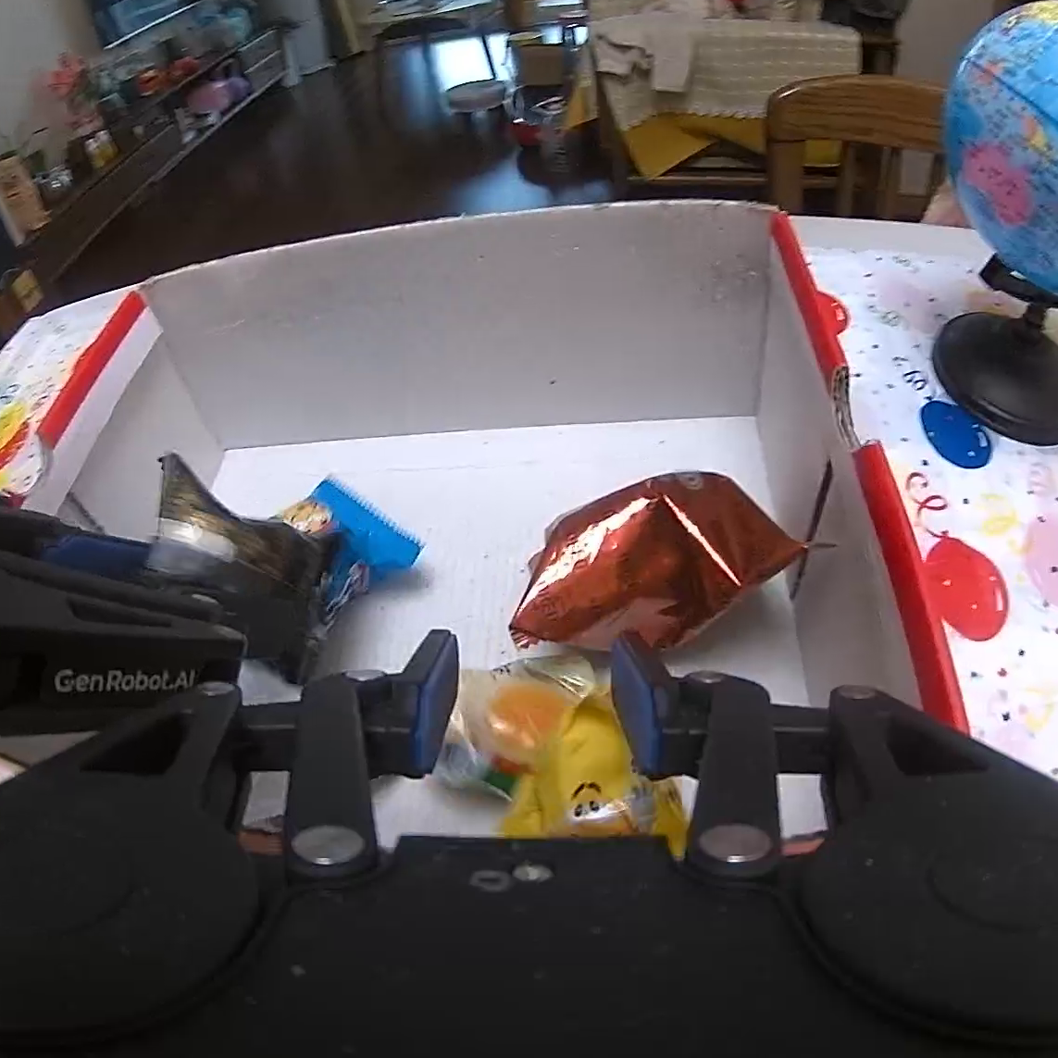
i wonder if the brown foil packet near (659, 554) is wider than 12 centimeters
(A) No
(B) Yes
A
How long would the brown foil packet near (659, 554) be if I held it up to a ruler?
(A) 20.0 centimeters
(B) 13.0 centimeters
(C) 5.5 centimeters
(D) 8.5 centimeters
D
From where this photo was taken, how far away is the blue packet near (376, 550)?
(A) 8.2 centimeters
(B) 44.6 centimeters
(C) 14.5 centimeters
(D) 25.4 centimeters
D
